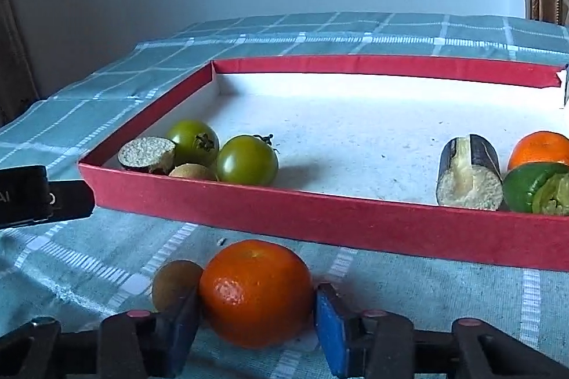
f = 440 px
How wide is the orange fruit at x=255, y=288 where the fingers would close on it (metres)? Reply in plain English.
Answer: From the image, the width of the orange fruit at x=255, y=288 is estimated at 0.034 metres.
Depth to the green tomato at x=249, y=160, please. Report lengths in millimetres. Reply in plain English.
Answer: The z-distance from the camera to the green tomato at x=249, y=160 is 234 millimetres.
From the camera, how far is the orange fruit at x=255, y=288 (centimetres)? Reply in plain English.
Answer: In camera coordinates, the orange fruit at x=255, y=288 has a depth of 12.3 centimetres.
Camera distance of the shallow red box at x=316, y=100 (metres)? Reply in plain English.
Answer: The depth of the shallow red box at x=316, y=100 is 0.347 metres.
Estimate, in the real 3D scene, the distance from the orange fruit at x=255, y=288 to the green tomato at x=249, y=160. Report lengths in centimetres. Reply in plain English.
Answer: The distance from the orange fruit at x=255, y=288 to the green tomato at x=249, y=160 is 11.9 centimetres.
